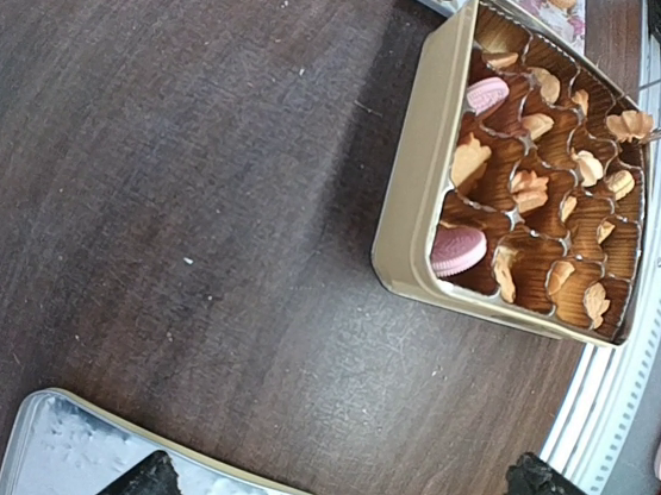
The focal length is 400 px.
Depth to point 97,213, please. I need it in inches. Use a full sentence. The distance between the lens and point 97,213 is 7.0 inches.
Depth to point 622,198, please. I need it in inches. Use a full sentence. The distance between the lens and point 622,198 is 9.3 inches.
Depth to point 10,258, please. I need it in inches. Use a full sentence. The distance between the lens and point 10,258 is 6.4 inches.
Depth to point 479,49, please. I need it in inches. Use a full sentence. The distance between the lens and point 479,49 is 7.3 inches.
Depth to point 625,444, please. I need it in inches. Use a full sentence. The distance between the lens and point 625,444 is 11.5 inches.
Depth to point 580,368, please. I need it in inches. Use a full sentence. The distance between the lens and point 580,368 is 10.7 inches.
